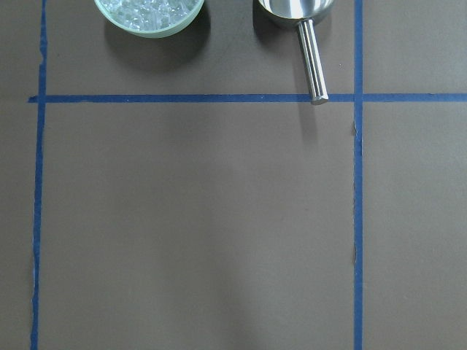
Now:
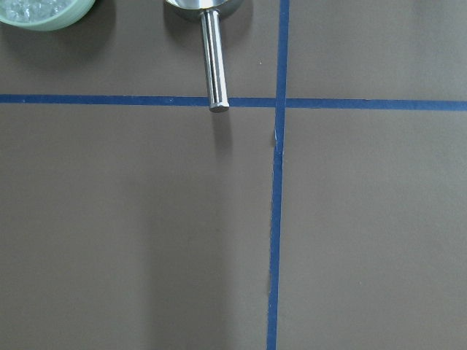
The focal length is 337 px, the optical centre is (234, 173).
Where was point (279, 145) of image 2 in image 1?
[358, 134]
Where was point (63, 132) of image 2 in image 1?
[165, 127]
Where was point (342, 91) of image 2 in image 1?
[410, 87]
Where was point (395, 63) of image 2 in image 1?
[453, 63]
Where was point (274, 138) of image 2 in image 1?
[354, 128]
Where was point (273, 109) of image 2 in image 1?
[352, 103]
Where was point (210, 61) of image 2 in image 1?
[310, 62]
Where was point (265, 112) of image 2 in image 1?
[345, 106]
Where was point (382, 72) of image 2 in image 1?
[443, 70]
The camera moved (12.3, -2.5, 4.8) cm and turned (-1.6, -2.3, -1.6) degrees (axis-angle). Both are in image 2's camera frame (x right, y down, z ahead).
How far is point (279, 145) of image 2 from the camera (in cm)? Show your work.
Same point in image 1: (358, 134)
Lens distortion: small
Without the rotation = (358, 134) rotated by (1.6, 2.3, 1.6) degrees = (375, 127)
Disparity in x = 375 − 279 = 96 px
Pixels from centre = 375 − 234 = 141 px
Depth = (focal length × move right − pixels from centre × move ahead) ÷ disparity = (337 × 12.3 − 141 × 4.8) ÷ 96 = (4145.1 − 676.8) ÷ 96 = 3468.3 ÷ 96 = 36.1 cm
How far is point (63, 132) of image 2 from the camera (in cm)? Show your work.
Same point in image 1: (165, 127)
Lens distortion: small
Without the rotation = (165, 127) rotated by (1.6, 2.3, 1.6) degrees = (180, 116)
Disparity in x = 180 − 63 = 117 px
Pixels from centre = 180 − 234 = -54 px
Depth = (focal length × move right − pixels from centre × move ahead) ÷ disparity = (337 × 12.3 − (-54) × 4.8) ÷ 117 = (4145.1 − (-259.2)) ÷ 117 = 4404.3 ÷ 117 = 37.6 cm
